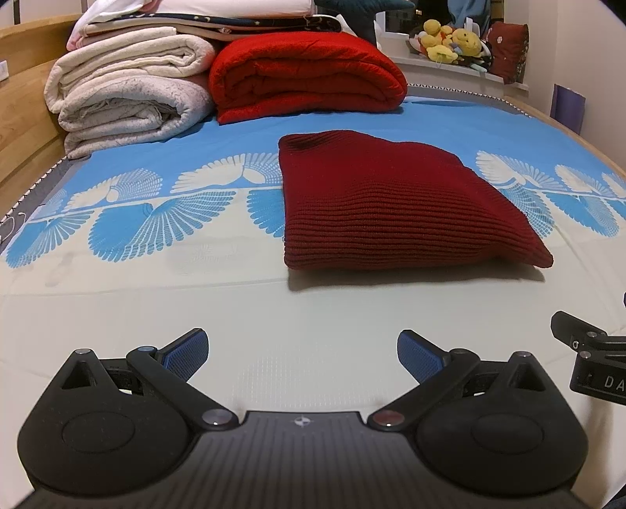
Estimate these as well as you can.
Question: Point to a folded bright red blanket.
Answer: (305,74)

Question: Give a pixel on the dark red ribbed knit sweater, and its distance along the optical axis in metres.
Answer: (391,207), 0.273 m

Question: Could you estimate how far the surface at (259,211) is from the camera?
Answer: Relative to the camera, the surface at (259,211) sits at a depth of 0.411 m.

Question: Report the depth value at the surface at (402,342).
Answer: In camera coordinates, the surface at (402,342) has a depth of 0.130 m.

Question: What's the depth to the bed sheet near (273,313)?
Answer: The picture puts the bed sheet near (273,313) at a depth of 0.284 m.

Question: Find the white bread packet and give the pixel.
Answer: I can't tell, because I don't see any white bread packet.

